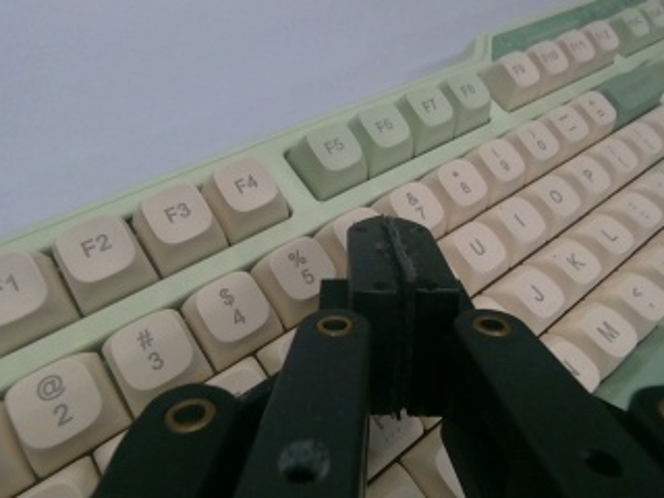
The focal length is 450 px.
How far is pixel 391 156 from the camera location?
136 millimetres

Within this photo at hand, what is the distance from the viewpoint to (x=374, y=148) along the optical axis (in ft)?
0.432

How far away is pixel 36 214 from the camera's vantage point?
0.146 metres

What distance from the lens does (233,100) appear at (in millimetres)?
187

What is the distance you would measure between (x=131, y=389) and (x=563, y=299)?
11.0cm

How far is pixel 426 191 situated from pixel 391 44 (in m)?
0.133

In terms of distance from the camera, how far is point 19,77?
0.572 feet

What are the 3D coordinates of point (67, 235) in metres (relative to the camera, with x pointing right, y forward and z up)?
(-0.058, 0.098, 0.003)

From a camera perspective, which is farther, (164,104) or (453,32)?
(453,32)

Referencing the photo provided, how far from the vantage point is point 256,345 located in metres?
0.102

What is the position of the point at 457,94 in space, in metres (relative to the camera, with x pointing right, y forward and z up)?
(0.042, 0.148, 0.051)

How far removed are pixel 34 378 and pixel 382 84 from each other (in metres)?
0.178

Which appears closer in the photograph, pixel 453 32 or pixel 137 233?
pixel 137 233

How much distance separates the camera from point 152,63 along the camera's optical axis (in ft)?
0.626

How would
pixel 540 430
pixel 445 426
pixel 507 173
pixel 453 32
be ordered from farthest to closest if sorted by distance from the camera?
1. pixel 453 32
2. pixel 507 173
3. pixel 445 426
4. pixel 540 430

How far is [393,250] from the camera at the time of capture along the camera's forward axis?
0.294 feet

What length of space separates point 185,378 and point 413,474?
5.1cm
